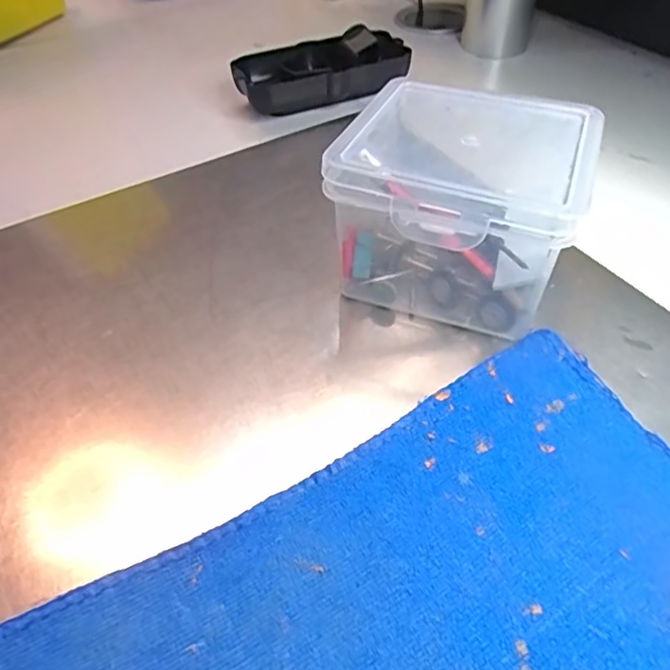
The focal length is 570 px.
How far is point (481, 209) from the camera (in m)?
0.198
